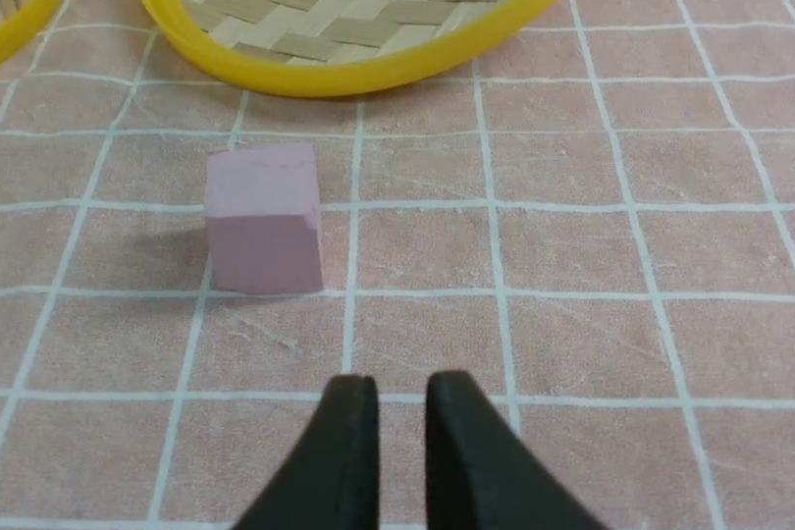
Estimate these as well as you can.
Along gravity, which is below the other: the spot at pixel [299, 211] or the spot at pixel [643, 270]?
the spot at pixel [643, 270]
